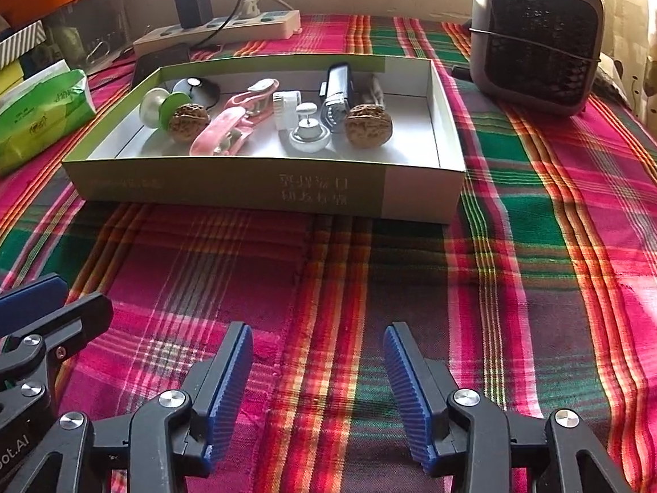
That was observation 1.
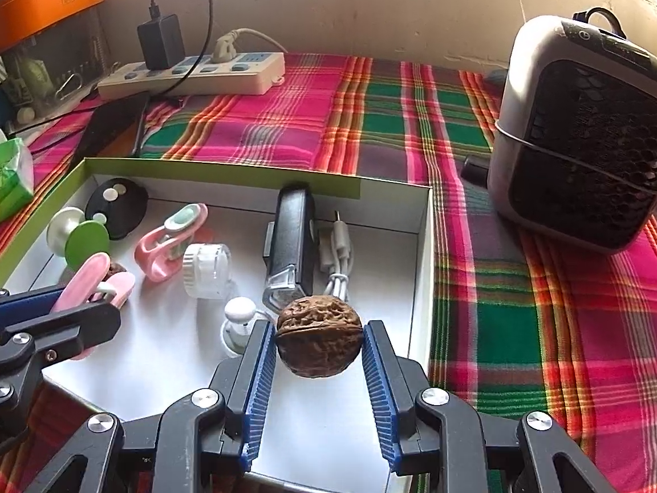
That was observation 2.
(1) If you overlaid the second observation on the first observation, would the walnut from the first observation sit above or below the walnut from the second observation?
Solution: above
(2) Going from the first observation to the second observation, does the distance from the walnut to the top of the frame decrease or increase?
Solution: increase
